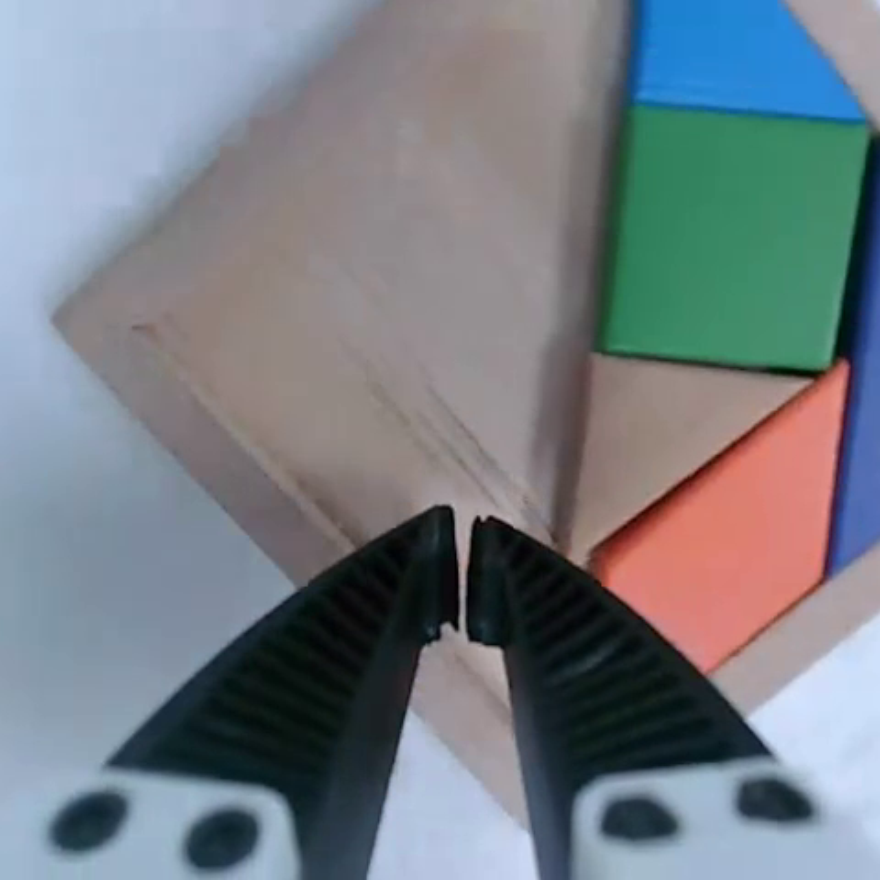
The breadth of the green square is about 36 mm.
The green square lies at roughly 123 mm from the camera.
